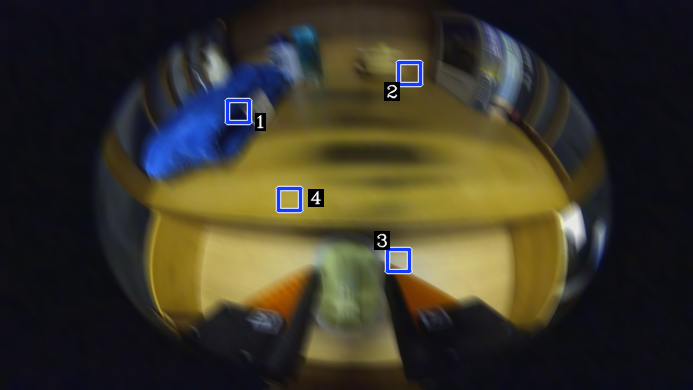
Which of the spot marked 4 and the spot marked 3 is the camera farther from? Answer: the spot marked 3
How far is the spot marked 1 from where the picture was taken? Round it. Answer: 0.11 m
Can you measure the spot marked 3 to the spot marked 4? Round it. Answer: 0.16 m
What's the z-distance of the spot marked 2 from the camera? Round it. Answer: 0.26 m
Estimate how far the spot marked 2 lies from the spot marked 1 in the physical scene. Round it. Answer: 0.35 m
